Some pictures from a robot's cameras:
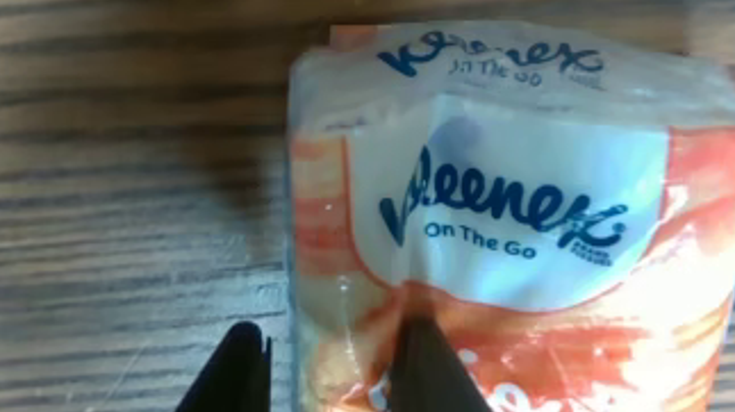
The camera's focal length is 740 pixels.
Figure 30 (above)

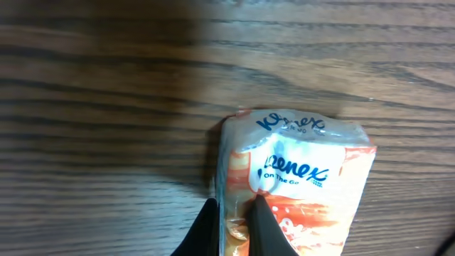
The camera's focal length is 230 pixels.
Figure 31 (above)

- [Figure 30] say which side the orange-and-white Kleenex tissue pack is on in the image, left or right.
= right
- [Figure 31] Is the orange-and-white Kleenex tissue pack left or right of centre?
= right
